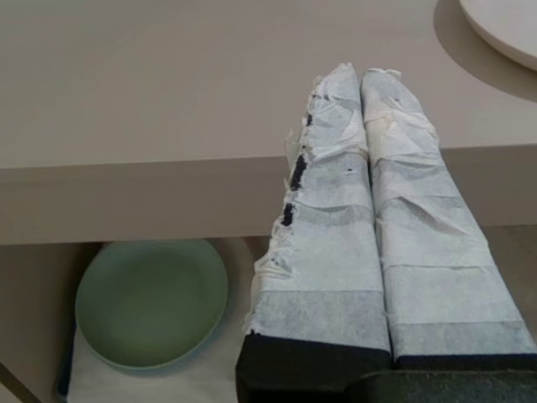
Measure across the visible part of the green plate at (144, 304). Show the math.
True size: about 19.5 cm
Edge pixels: (75, 307), (225, 302)
Size in the image = sqrt((225 - 75)^2 + (307 - 302)^2) = 150 px
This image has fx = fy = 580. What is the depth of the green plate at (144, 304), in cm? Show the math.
Distance from the camera = focal length * true size / size in the image = 580 * 19.5 / 150 = 75.4 cm
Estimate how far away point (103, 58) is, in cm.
45.6
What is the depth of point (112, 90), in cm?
42.6
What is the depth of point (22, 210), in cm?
40.5
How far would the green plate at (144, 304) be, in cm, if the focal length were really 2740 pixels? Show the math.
Distance from the camera = focal length * true size / size in the image = 2740 * 19.5 / 150 = 356.2 cm
